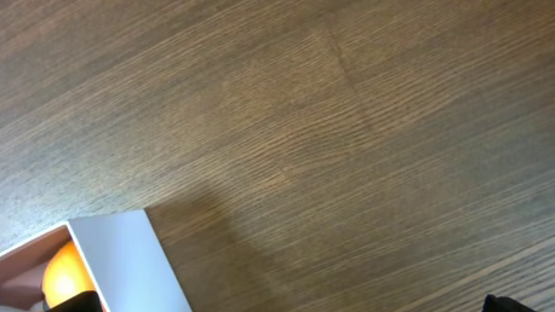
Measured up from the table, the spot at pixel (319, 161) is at 0.0 centimetres.
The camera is 30.4 centimetres above the table.
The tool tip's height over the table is 20.8 centimetres.
